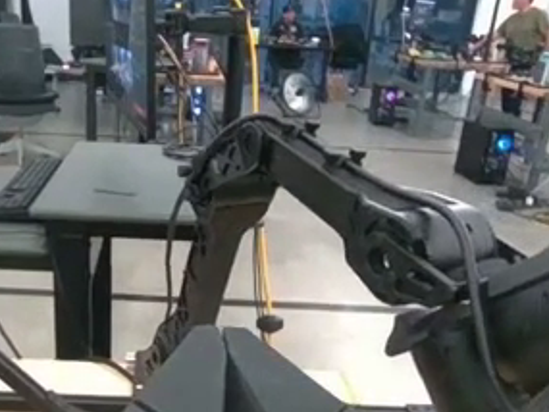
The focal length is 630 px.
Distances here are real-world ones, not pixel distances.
<question>How far off is the spot at column 39, row 314 from the spot at column 359, row 318?</question>
<answer>About 154 centimeters.</answer>
<question>What's the range from the camera to the spot at column 524, row 226?</question>
<answer>About 471 centimeters.</answer>
<question>Pick the farther one: the spot at column 380, row 374 or the spot at column 359, row 318.</question>
<answer>The spot at column 359, row 318.</answer>
<question>what depth is the spot at column 374, row 10 at</question>
<answer>About 692 centimeters.</answer>
<question>Depth of the spot at column 58, row 166 from the viewer?</question>
<answer>About 152 centimeters.</answer>
<question>How far is the spot at column 39, row 314 from where the picture was taken?</question>
<answer>About 270 centimeters.</answer>
<question>Give me the range from the camera to the spot at column 68, row 257.</question>
<answer>About 120 centimeters.</answer>
